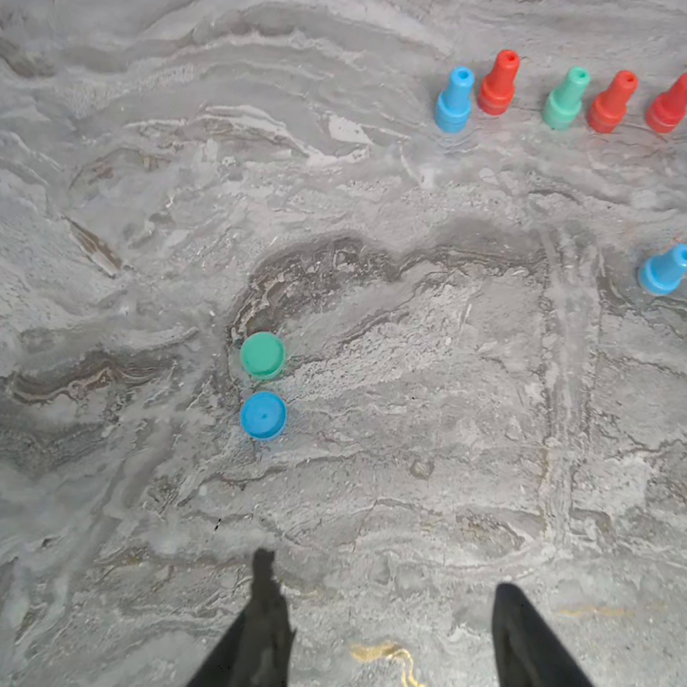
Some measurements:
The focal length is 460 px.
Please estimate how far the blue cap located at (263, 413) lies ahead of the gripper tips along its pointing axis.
Depth-wise, along the approach, the blue cap located at (263, 413) lies in front of the fingers by 6.3 inches.
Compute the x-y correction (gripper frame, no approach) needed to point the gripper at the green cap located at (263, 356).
Aligning the claw with the green cap located at (263, 356) in the tool frame takes 3.0 inches left and 1.6 inches down.
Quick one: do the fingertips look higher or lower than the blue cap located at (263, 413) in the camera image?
The fingertips are lower in the camera image.
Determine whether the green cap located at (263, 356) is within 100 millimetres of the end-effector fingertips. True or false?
false
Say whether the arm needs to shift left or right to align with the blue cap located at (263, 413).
The lateral correction needed for the blue cap located at (263, 413) is to the left.
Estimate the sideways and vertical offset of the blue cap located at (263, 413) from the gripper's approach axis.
To line the gripper up with the blue cap located at (263, 413) in its own frame, it should move 2.9 inches left and 2.5 inches down.
